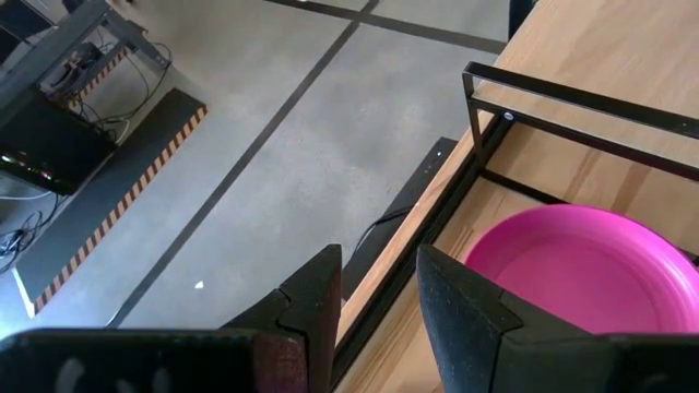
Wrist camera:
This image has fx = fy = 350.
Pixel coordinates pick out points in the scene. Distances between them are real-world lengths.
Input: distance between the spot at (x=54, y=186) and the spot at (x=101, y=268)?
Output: 759 mm
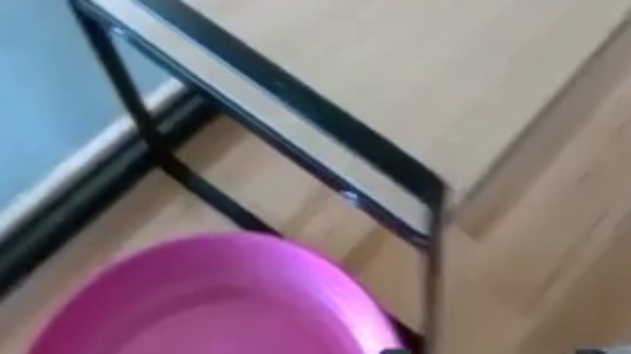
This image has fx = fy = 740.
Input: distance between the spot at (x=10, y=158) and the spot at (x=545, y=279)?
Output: 1395 mm
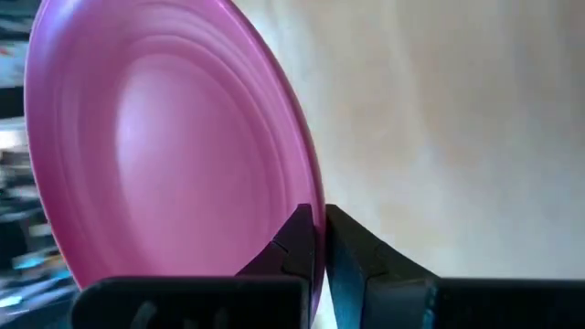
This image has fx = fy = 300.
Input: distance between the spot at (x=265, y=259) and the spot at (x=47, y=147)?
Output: 189 mm
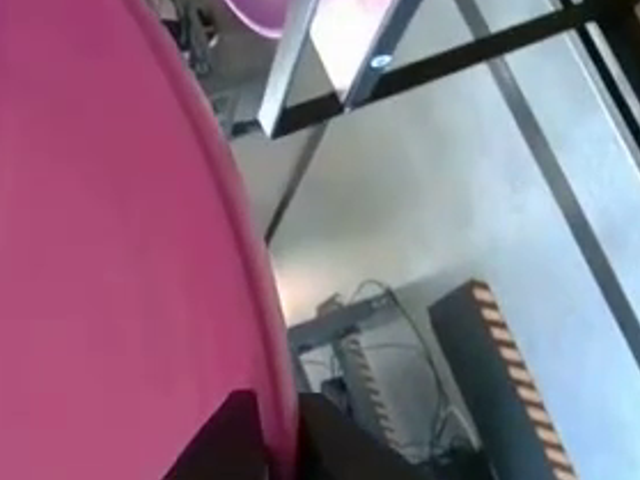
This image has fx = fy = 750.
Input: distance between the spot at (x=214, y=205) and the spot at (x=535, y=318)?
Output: 2234 mm
